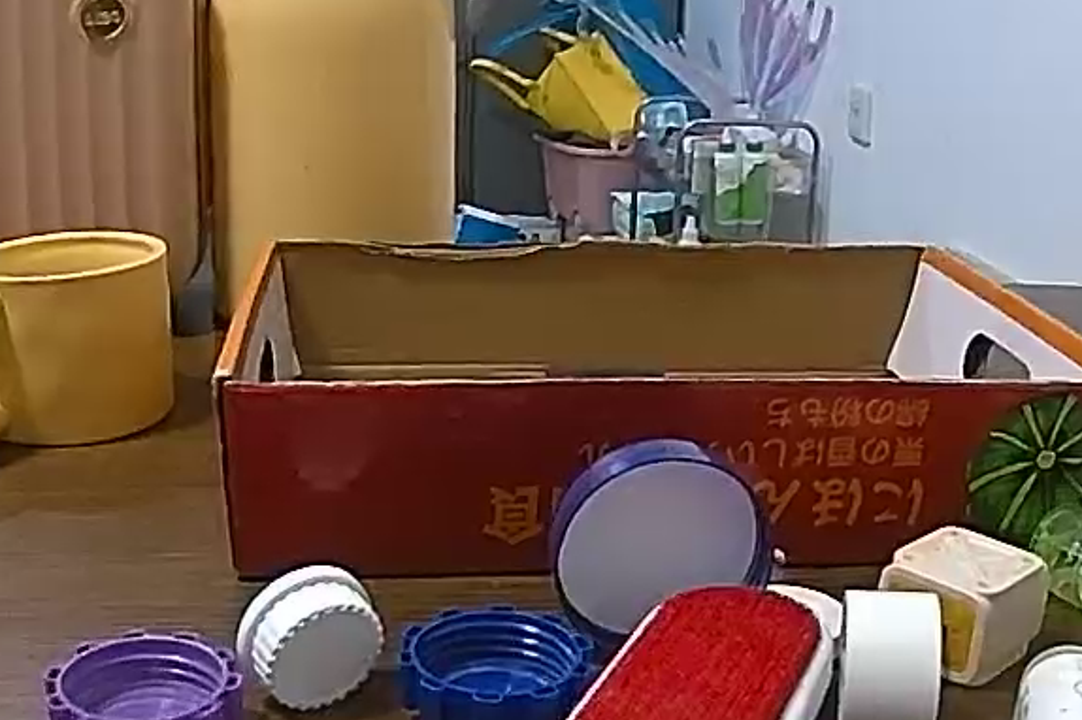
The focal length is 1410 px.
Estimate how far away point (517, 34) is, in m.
3.063
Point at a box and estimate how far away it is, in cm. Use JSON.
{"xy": [409, 408], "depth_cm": 45.3}
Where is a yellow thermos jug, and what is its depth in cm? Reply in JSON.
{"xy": [327, 17], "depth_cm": 70.9}
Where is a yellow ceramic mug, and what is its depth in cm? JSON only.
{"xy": [74, 315], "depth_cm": 57.4}
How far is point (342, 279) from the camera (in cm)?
66.3
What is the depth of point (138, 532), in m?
0.511
